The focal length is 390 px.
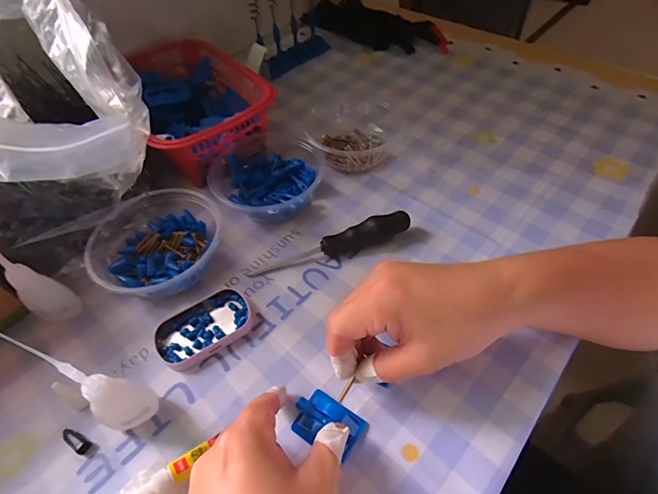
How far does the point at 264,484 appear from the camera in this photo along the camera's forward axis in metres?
0.186

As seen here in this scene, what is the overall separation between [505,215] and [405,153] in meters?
0.132

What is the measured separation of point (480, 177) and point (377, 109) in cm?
16.6

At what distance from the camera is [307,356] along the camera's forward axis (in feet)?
1.023

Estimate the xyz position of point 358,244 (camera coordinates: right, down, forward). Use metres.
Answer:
(0.028, -0.002, 0.365)

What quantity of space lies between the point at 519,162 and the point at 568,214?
3.25 inches

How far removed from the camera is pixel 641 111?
0.467m

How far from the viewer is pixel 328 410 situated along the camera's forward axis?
27.3cm

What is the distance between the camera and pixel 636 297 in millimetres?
261

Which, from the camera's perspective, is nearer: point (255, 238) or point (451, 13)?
point (255, 238)

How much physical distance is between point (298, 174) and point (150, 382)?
0.790 feet

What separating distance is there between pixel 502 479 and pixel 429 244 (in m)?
0.196

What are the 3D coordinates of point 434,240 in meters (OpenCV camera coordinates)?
(0.102, -0.006, 0.374)

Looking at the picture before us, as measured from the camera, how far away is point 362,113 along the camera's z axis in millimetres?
504

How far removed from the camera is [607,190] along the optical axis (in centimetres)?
40.1

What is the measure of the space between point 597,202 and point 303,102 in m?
0.369

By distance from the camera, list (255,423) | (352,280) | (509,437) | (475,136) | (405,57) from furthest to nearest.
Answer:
(405,57)
(475,136)
(352,280)
(509,437)
(255,423)

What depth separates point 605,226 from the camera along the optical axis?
0.371 meters

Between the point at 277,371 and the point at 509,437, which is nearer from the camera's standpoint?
the point at 509,437

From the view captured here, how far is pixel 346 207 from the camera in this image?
0.409 meters

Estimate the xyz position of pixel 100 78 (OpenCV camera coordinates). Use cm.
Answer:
(-14.0, -10.3, 23.6)

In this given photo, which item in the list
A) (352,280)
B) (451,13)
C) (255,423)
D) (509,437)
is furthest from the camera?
(451,13)

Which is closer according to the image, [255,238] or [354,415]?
[354,415]
